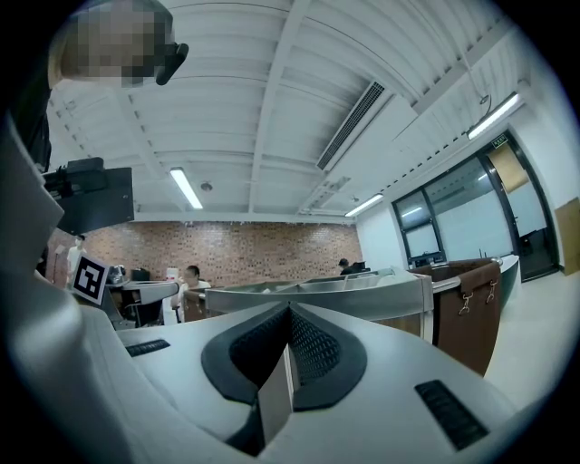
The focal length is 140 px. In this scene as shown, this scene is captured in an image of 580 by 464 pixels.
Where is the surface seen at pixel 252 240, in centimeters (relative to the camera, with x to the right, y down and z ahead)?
(-95.6, 19.5, 390.2)

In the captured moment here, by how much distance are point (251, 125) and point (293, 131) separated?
669 millimetres

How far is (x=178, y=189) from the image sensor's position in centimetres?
289.0

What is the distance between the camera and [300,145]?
219.4 cm

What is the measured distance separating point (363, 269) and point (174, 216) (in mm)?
5311

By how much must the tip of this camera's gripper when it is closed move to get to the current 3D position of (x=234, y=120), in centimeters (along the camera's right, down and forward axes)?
(-77.2, -177.3, 156.8)

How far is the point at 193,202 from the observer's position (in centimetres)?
269.8

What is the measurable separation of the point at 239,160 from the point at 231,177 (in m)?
0.549

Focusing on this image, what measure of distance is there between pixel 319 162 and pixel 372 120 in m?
1.075

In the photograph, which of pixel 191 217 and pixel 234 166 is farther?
pixel 191 217

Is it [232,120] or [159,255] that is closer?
[232,120]

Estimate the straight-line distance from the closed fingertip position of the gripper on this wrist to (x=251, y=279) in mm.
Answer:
3766

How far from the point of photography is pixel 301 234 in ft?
14.425

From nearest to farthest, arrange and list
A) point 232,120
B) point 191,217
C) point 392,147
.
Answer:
point 232,120 → point 392,147 → point 191,217

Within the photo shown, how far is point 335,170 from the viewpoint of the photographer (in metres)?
2.322

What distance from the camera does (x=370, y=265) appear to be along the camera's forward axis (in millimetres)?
4450

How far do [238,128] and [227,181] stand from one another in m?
1.326

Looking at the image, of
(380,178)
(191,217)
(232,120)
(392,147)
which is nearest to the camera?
(232,120)

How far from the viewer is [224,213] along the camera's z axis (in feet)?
12.701

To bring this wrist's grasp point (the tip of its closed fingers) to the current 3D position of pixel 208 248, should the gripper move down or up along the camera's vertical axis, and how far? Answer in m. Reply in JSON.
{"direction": "down", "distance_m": 0.358}

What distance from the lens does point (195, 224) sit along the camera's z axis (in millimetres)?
3595

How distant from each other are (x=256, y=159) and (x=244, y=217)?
83.91 inches

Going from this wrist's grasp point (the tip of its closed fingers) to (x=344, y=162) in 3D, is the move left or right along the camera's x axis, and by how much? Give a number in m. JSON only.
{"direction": "right", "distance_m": 1.033}

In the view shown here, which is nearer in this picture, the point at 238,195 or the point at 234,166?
the point at 234,166

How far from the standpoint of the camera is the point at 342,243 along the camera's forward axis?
473.8 centimetres

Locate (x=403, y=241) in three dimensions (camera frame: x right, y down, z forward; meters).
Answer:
(3.632, 0.235, 3.463)

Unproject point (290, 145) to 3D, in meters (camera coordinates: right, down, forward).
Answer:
(0.087, -1.559, 2.178)
